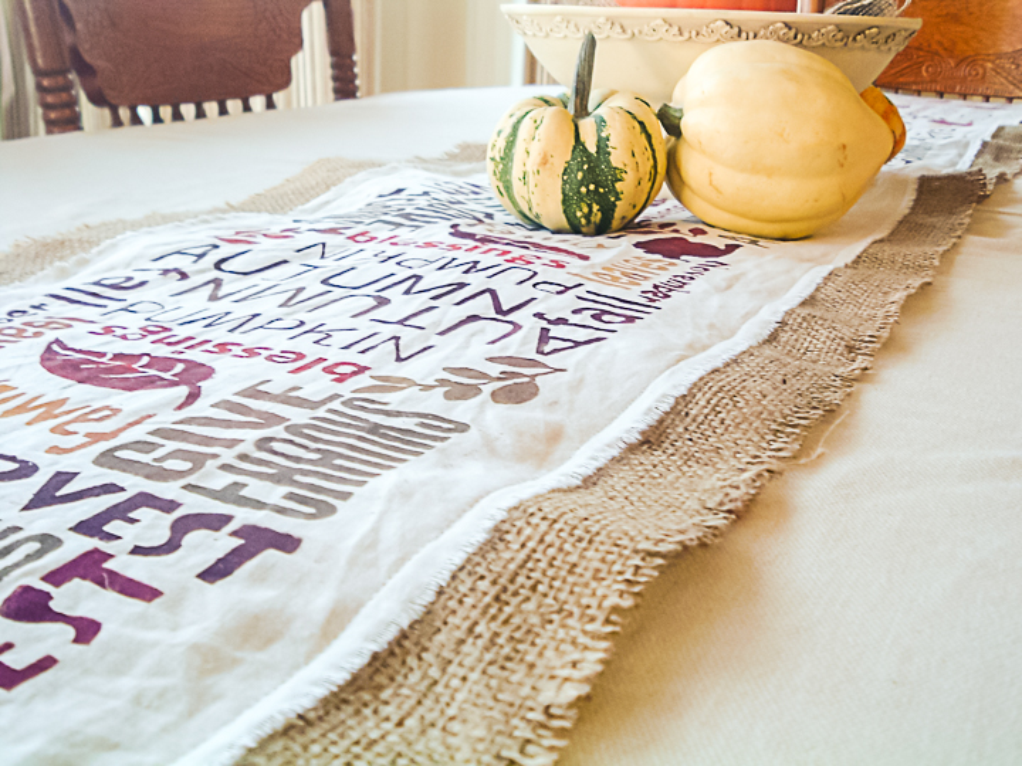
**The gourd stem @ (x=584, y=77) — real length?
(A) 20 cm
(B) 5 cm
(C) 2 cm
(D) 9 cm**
B

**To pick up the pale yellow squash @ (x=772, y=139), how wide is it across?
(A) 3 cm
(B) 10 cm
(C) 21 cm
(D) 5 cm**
B

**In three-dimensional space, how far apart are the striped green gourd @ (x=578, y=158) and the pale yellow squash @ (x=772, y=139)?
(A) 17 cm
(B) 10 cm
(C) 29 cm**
B

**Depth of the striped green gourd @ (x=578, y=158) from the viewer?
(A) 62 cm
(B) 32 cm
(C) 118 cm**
A

